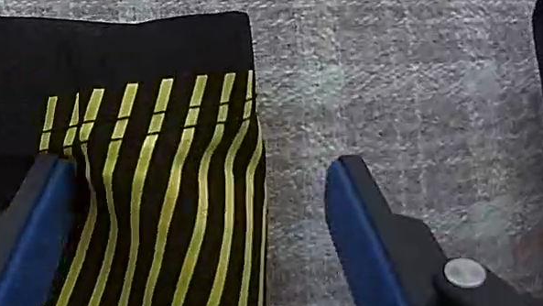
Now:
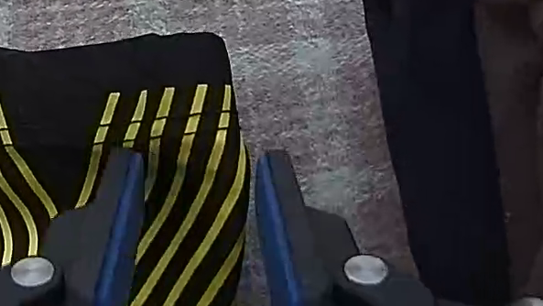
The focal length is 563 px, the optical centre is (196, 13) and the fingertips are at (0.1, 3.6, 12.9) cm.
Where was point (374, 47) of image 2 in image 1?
out of view
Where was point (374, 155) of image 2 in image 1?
[529, 185]
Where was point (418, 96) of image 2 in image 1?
out of view
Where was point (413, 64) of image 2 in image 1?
out of view
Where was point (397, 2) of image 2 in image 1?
out of view
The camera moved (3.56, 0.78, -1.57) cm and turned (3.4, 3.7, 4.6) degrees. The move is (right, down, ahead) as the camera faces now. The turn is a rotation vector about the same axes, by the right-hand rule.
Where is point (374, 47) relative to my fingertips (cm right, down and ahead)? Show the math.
Match in image 1: out of view, so can't triangulate
Depth by eye ≈ 14.7 cm
Right of the camera ≈ 4.8 cm
Down from the camera ≈ 0.9 cm
From the fingertips = (right, down, depth) − fingertips = (4.8, 0.9, 14.7) − (0.1, 3.6, 12.9) = (4.7, -2.7, 1.8) cm
Between the fingers? no
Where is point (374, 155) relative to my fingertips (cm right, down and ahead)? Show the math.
Match in image 1: (529, 185)
Lens distortion: too large to triangulate
Depth by eye ≈ 14.4 cm
Right of the camera ≈ 4.9 cm
Down from the camera ≈ 3.8 cm
From the fingertips = (right, down, depth) − fingertips = (4.9, 3.8, 14.4) − (0.1, 3.6, 12.9) = (4.8, 0.2, 1.5) cm
Between the fingers? maybe
